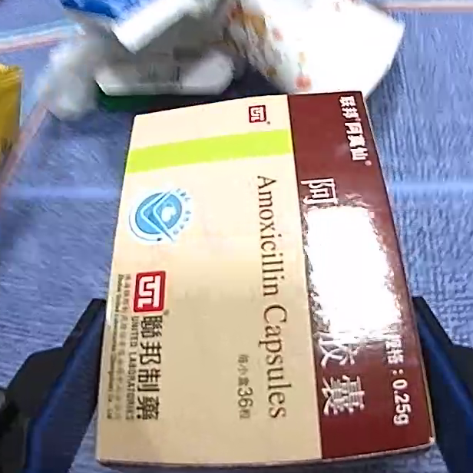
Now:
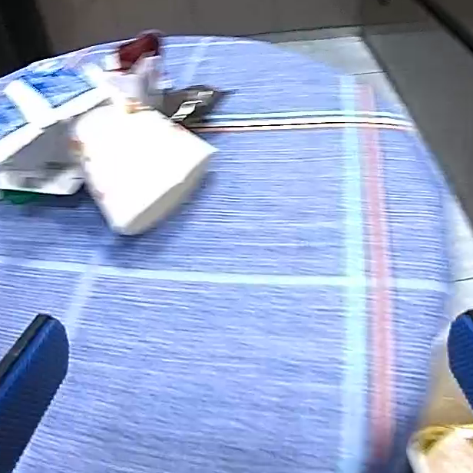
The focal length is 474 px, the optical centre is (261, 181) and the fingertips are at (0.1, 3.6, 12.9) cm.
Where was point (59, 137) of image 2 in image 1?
[216, 6]
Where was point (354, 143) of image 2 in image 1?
out of view
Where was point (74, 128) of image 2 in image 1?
out of view
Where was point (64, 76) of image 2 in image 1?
out of view
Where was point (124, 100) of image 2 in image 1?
out of view
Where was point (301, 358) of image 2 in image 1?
out of view
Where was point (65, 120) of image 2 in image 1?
out of view
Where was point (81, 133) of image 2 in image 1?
out of view
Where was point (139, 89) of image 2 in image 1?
out of view
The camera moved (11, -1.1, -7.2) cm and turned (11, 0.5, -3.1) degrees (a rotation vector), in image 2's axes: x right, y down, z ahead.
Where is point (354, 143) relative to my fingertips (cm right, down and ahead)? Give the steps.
Same point in image 1: out of view, so can't triangulate
Depth by eye: about 34.5 cm
Right of the camera = (x - centre x) * depth / focal length = (354 - 261) * 34.5 / 474 = 6.8 cm
Down from the camera = (y - centre y) * depth / focal length = (143 - 181) * 34.5 / 474 = -2.8 cm
From the fingertips = (right, down, depth) - fingertips = (6.8, -2.8, 34.5) - (0.1, 3.6, 12.9) = (6.7, -6.4, 21.6) cm
If I closed now, would that point be between the fingertips? no
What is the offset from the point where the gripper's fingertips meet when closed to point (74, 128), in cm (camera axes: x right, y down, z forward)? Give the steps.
Same point in image 1: out of view, so can't triangulate
Depth by eye: about 28.1 cm
Right of the camera: about -11.8 cm
Down from the camera: about -3.3 cm
From the fingertips = (right, down, depth) - fingertips = (-11.8, -3.3, 28.1) - (0.1, 3.6, 12.9) = (-11.9, -6.9, 15.2) cm
If I closed now, would that point be between the fingertips? no
